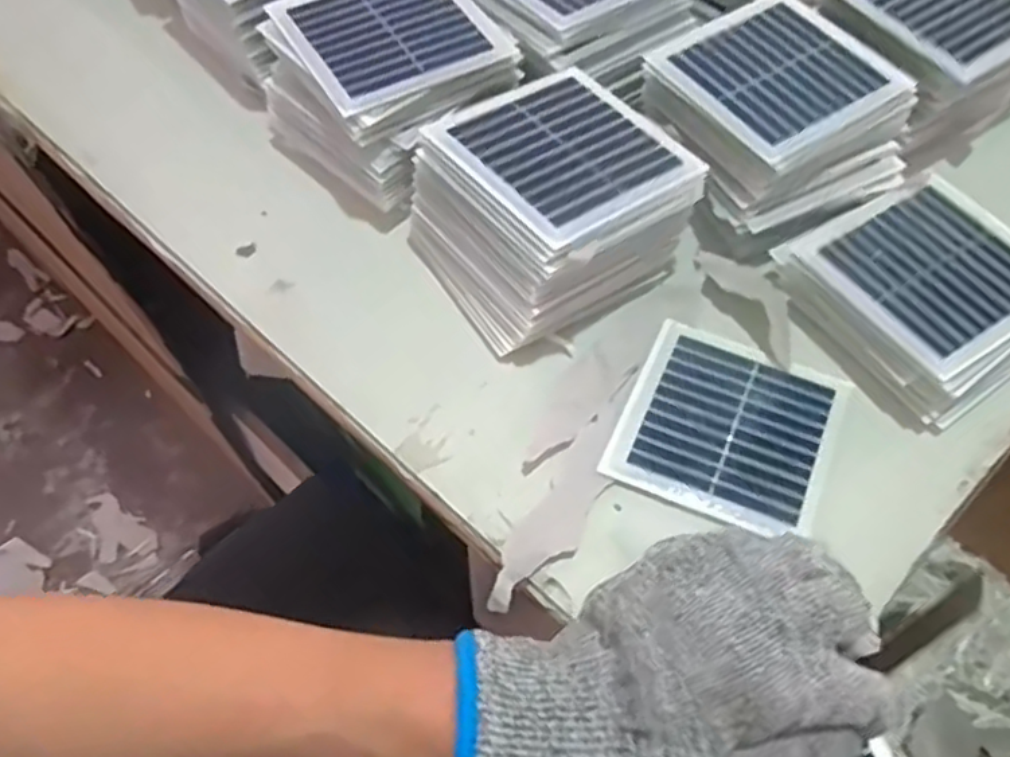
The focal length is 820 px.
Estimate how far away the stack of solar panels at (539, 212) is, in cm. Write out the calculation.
Edges: (430, 272), (693, 153)
Real size: about 13.7 cm
Apparent size = sqrt((693 - 430)^2 + (272 - 153)^2) = 289 px
Distance = focal length * real size / apparent size = 820 * 13.7 / 289 = 38.9 cm
